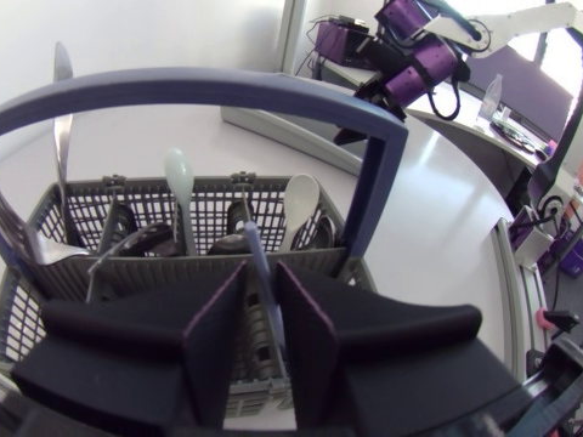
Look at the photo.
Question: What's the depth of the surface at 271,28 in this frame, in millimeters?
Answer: 1058 millimeters

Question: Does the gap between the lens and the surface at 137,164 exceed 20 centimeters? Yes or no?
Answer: Yes

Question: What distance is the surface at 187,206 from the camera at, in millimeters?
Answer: 187 millimeters

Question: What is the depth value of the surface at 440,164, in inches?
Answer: 23.2 inches

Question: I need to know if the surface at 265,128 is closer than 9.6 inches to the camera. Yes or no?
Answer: No

